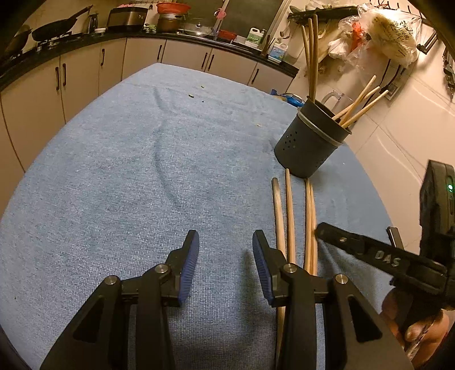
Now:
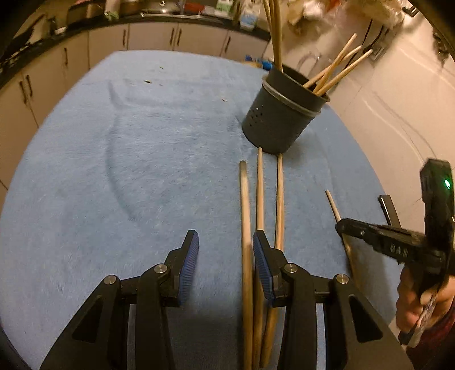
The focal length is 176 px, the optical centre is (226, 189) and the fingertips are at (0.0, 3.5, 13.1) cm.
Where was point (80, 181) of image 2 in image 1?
[125, 165]
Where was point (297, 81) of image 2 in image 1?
[327, 113]
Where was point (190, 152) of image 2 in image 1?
[231, 163]
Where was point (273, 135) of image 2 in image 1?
[302, 160]
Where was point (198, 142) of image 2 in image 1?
[238, 156]
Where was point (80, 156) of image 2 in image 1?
[126, 144]
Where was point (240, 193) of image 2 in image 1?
[274, 204]
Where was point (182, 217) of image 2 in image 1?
[224, 214]
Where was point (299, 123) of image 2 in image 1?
[325, 151]
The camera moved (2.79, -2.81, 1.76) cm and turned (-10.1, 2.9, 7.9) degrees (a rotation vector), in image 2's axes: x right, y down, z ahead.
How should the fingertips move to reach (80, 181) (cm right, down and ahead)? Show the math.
Same point in image 1: (125, 165)
Lens distortion: large, but it has little effect on this depth
With the camera's turn undone = (125, 165) rotated by (10.1, -2.9, -7.9) degrees = (104, 147)
Parallax in y = 147 - 181 = -34 px
Pixels from centre = 147 - 189 = -42 px
Depth = (focal length × move down - pixels from centre × move ahead) / parallax = (176 × (-2.81) - (-42) × 1.76) / (-34) = (-494.56 - (-73.92)) / (-34) = -420.64 / (-34) = 12.4 cm
Right of the camera ≈ -14.0 cm
Down from the camera ≈ -0.8 cm
From the fingertips = (right, down, depth) - fingertips = (-14.0, -0.8, 12.4) - (0.0, 3.5, 13.1) = (-14.0, -4.3, -0.7) cm
Between the fingers? no
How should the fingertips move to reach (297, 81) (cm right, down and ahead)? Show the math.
Same point in image 1: (327, 113)
Lens distortion: too large to triangulate
Estimated depth ≈ 18.9 cm
Right of the camera ≈ 9.6 cm
Down from the camera ≈ -14.6 cm
From the fingertips = (right, down, depth) - fingertips = (9.6, -14.6, 18.9) - (0.0, 3.5, 13.1) = (9.6, -18.1, 5.8) cm
Between the fingers? no
